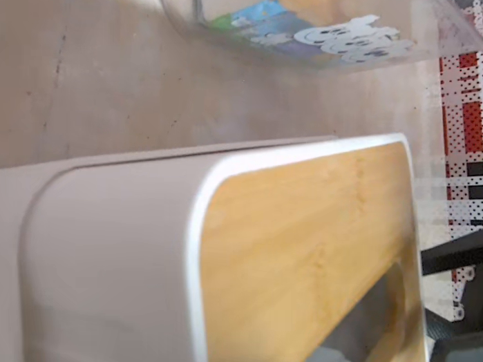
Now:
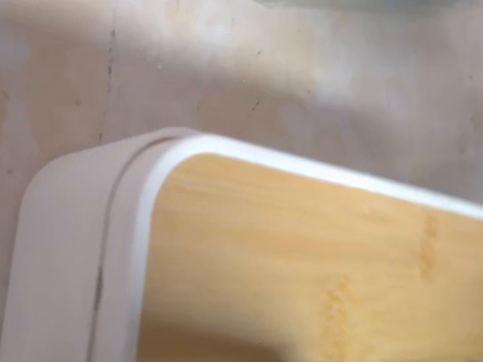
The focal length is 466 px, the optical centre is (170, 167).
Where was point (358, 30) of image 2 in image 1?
[255, 76]
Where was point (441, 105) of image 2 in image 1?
hidden
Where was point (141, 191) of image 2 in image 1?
moved
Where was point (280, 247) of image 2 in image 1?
moved
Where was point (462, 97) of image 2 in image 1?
hidden
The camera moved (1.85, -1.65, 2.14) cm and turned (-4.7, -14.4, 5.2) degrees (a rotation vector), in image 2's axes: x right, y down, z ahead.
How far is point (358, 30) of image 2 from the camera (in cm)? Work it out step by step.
Same point in image 1: (255, 76)
Lens distortion: small, but non-square pixels can throw off triangulation
Depth by eye ≈ 22.8 cm
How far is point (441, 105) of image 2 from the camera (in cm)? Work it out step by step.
Same point in image 1: hidden, so can't triangulate
Depth by eye ≈ 26.8 cm
